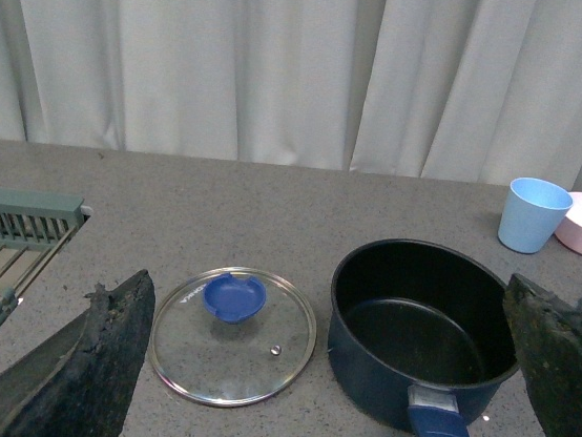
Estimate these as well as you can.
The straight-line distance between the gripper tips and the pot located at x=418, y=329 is 37.0 cm.
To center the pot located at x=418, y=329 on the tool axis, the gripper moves 12.6 cm to the right and 25.7 cm down.
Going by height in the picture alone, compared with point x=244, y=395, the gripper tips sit higher.
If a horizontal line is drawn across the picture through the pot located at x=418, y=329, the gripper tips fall above it.
